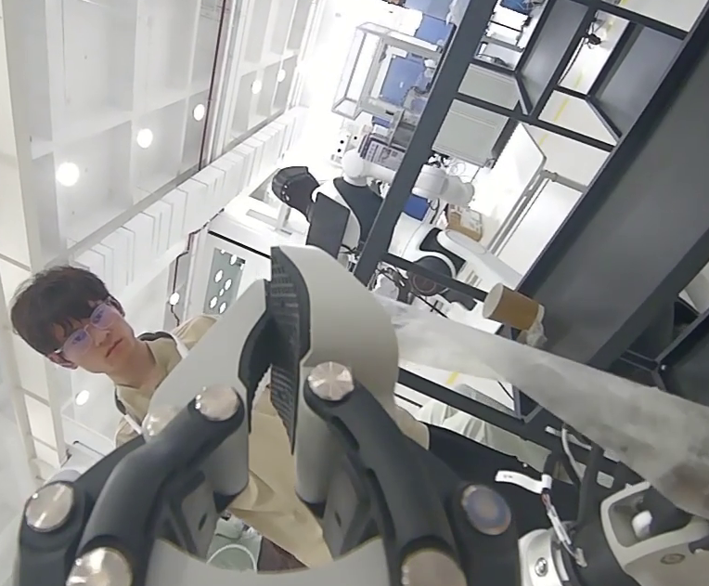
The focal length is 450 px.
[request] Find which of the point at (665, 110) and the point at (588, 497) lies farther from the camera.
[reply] the point at (665, 110)
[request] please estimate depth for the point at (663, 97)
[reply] ~74.0 centimeters
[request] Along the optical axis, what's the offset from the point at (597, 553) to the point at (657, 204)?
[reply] ~37.0 centimeters
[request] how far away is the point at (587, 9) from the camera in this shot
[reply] ~128.0 centimeters
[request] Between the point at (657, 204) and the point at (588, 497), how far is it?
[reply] ~50.6 centimeters
